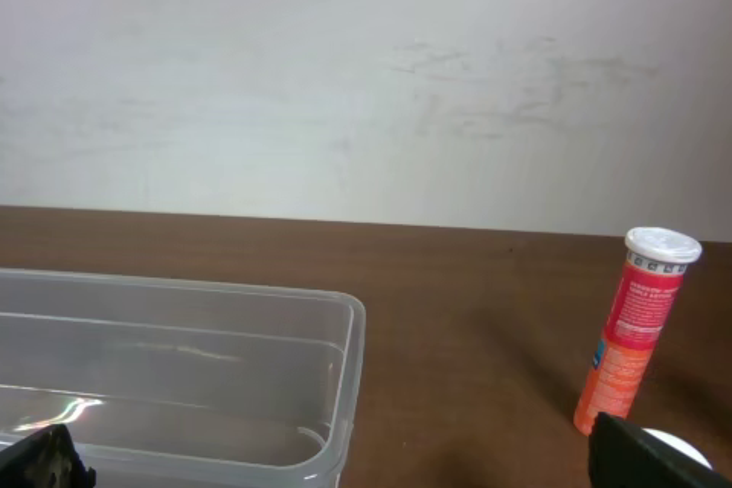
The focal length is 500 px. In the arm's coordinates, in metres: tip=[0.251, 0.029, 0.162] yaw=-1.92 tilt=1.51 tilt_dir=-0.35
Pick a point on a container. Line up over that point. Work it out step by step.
Container: at (664, 250)
Spot straight below the gripper: below the image
Offset right in the image ≈ 0.178 m
Offset up in the image ≈ 0.158 m
Image right, in the arm's axes = (cos(yaw), sin(yaw)) = (cos(-1.92), sin(-1.92)) = (-0.342, -0.940)
Image up, in the arm's axes = (-sin(yaw), cos(yaw)) = (0.940, -0.342)
Move = offset right * image right + offset up * image up = 0.178 * (-0.342, -0.940) + 0.158 * (0.940, -0.342) = (0.088, -0.221) m
Target = tip + move = (0.251, 0.029) + (0.088, -0.221) = (0.339, -0.192) m
Distance to move = sqrt(0.088^2 + (-0.221)^2) = 0.238 m
Lined up before the move (within 0.02 m)? 0.238 >= 0.02, so no
